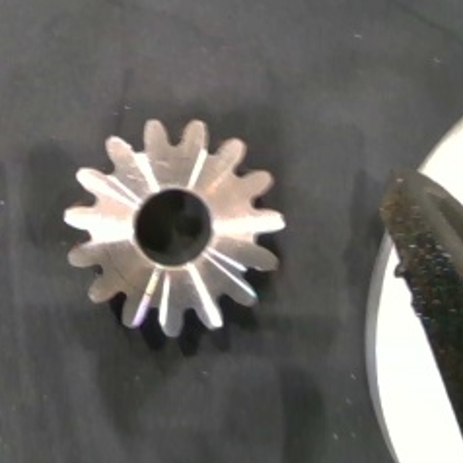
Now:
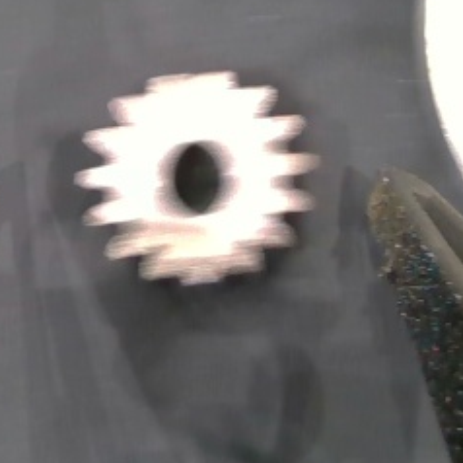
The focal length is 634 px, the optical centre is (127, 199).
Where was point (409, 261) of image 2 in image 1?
on the gripper
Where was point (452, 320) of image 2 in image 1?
on the gripper
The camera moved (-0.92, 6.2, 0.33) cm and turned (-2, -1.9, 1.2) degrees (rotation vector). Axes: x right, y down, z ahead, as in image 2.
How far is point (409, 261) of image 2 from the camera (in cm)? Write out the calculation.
Same point in image 1: it moves with the camera, so can't triangulate
Estimated depth ≈ 10.6 cm
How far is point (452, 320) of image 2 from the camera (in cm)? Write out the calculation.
Same point in image 1: it moves with the camera, so can't triangulate
Estimated depth ≈ 9.1 cm
